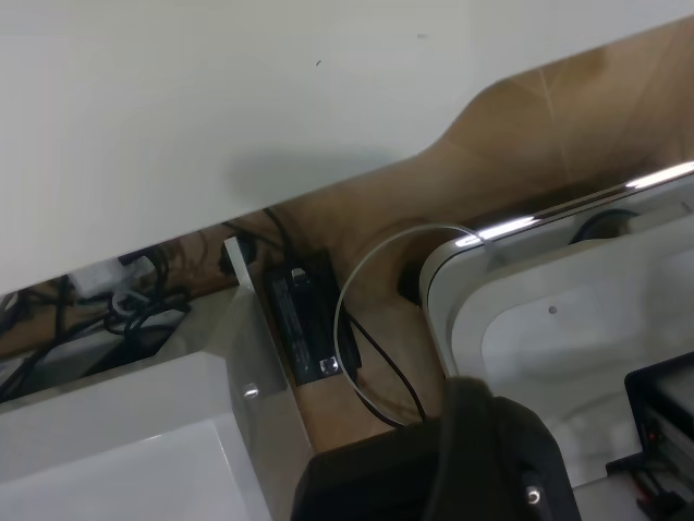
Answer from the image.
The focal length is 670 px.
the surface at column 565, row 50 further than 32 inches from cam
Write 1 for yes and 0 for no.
0
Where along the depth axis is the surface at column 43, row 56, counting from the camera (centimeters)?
37.1 centimeters.
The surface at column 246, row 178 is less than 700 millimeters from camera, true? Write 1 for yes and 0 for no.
1
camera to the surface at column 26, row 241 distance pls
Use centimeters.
38.9 centimeters.
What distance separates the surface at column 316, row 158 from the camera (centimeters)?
38.5 centimeters.
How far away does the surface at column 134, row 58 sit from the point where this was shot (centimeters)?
37.2 centimeters.
